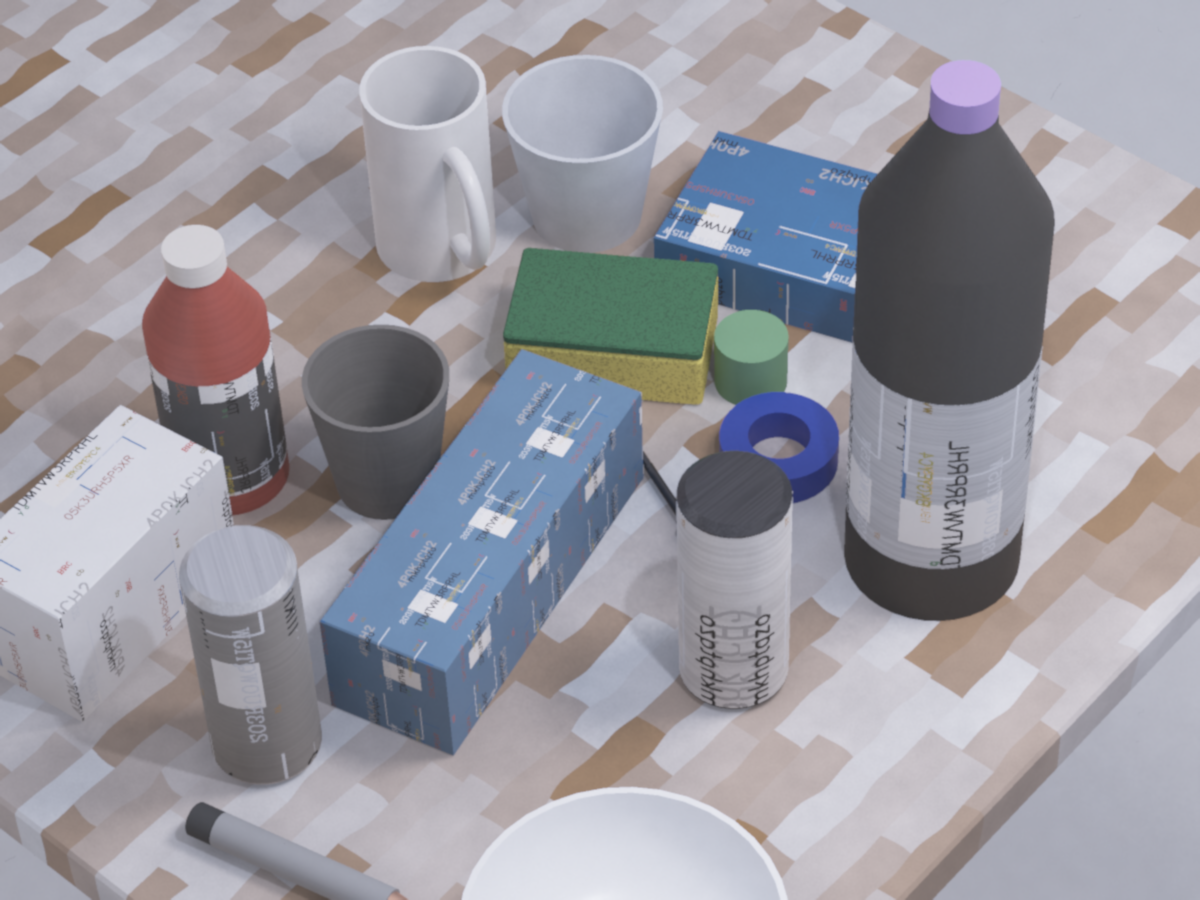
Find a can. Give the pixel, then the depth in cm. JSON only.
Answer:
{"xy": [734, 578], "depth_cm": 149.5}

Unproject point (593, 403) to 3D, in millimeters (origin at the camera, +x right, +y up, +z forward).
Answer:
(-3, 23, 1621)

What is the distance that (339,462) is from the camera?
1629 millimetres

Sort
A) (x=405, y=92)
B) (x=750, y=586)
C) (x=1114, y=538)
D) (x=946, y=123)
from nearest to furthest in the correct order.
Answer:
1. (x=946, y=123)
2. (x=750, y=586)
3. (x=1114, y=538)
4. (x=405, y=92)

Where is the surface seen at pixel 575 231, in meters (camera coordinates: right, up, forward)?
(-0.013, 0.119, 1.772)

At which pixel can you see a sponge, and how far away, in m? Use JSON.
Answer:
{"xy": [618, 319], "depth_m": 1.695}

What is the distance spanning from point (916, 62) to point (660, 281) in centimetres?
26.6

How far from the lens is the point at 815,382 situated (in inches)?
67.59

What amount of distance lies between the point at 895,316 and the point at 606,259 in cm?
29.6

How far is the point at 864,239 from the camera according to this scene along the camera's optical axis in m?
1.456

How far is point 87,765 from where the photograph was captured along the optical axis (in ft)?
5.119

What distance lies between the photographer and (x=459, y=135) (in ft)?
5.594

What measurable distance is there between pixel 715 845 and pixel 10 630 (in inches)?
13.95

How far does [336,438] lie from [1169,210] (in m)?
0.498

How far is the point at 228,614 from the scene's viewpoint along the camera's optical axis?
1.452m

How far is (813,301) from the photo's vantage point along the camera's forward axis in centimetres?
172.4

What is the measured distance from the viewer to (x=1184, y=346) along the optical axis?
1.727 metres

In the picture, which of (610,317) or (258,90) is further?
(258,90)

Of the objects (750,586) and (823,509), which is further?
(823,509)
